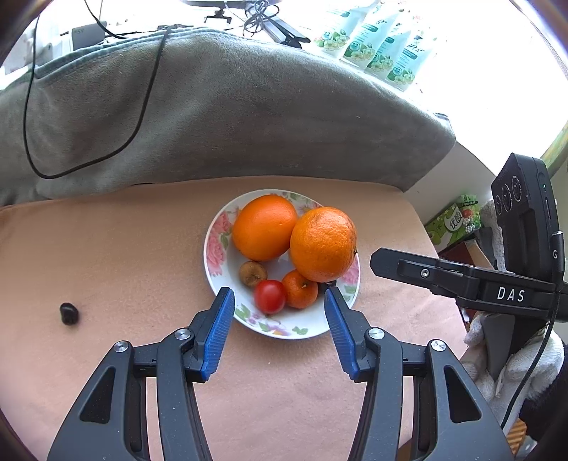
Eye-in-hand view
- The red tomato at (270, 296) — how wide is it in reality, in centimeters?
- 3.1 cm.
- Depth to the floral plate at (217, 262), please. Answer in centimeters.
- 21.2 cm.
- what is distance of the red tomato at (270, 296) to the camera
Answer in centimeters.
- 19.7 cm.
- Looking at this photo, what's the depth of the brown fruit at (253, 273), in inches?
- 8.4 in.
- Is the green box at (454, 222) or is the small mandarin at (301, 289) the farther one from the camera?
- The green box.
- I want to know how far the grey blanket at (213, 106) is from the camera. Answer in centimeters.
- 17.3 cm.
